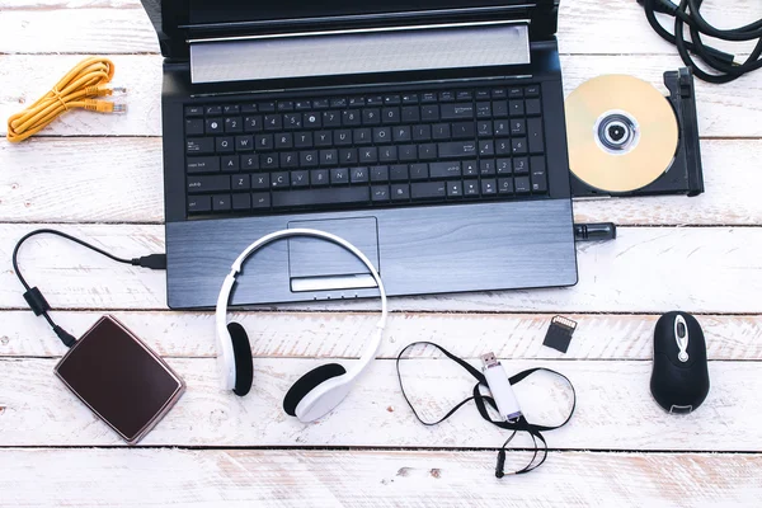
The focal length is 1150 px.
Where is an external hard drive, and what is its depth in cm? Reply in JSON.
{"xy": [120, 379], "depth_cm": 116.2}
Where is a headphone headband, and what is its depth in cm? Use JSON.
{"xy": [233, 280], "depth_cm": 112.5}
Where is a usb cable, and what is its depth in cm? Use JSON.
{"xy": [37, 294], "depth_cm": 118.3}
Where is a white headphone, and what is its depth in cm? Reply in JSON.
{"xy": [313, 381], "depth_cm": 112.8}
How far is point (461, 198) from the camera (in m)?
1.16
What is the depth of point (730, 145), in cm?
121.1
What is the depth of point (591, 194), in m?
1.19
